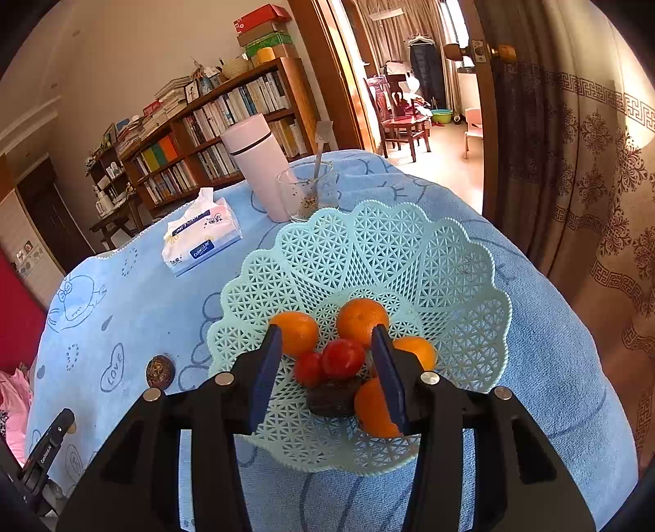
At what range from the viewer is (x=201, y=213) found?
35.7cm

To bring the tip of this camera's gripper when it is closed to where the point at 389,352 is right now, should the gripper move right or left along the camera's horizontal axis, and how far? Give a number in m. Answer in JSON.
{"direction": "right", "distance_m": 0.023}

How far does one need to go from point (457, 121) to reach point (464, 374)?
14.317 feet

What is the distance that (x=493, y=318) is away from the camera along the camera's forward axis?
128 millimetres

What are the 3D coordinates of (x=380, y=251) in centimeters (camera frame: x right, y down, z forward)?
(5.2, -1.5, 23.1)

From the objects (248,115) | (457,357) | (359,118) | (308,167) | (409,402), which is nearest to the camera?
(409,402)

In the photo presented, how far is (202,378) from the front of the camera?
208 millimetres

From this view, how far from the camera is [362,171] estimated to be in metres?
0.39

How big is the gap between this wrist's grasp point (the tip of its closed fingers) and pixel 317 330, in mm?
65

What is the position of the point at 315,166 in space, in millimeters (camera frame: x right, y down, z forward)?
(-13, -142, 332)

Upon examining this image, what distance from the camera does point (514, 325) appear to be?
0.14 metres

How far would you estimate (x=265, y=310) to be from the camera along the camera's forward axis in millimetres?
220

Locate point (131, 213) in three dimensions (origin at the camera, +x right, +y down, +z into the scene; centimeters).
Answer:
(-162.7, -46.2, 163.7)

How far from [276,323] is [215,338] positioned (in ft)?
0.17

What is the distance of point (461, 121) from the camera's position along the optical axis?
312.5cm

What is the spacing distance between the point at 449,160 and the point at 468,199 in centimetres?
80.9

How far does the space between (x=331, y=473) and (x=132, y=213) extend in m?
2.30

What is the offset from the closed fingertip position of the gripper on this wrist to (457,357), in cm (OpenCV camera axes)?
(8.8, 2.3, 1.5)

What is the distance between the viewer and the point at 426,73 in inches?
115.72

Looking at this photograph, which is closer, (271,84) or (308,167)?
(308,167)

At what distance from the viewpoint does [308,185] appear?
0.28m

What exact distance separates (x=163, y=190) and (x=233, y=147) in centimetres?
183.5

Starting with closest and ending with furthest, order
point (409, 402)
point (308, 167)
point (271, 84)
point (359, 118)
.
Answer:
point (409, 402), point (308, 167), point (271, 84), point (359, 118)

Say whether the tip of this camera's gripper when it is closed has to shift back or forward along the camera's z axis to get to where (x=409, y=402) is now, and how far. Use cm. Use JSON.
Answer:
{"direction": "back", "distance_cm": 6.4}

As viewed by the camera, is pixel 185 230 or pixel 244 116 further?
pixel 244 116

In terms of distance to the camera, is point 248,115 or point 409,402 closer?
point 409,402

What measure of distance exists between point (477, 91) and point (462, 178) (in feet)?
6.43
